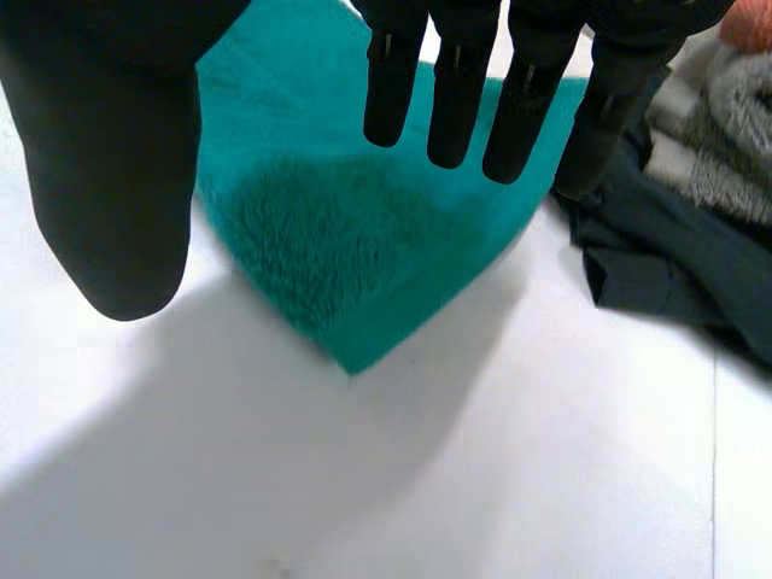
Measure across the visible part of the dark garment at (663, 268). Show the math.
Physical size ≈ 6.2 cm
Opposite edges: (614, 308), (723, 220)
Size in pixels = √((723 − 614)² + (308 − 220)²) = 140 px
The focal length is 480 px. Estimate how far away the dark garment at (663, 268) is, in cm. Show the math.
Depth = focal length × physical size / size in pixels = 480 × 6.2 / 140 = 21.3 cm
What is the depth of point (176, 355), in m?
0.131
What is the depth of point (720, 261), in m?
0.208
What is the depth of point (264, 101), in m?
0.214
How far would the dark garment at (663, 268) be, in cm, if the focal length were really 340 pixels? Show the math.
Depth = focal length × physical size / size in pixels = 340 × 6.2 / 140 = 15.1 cm
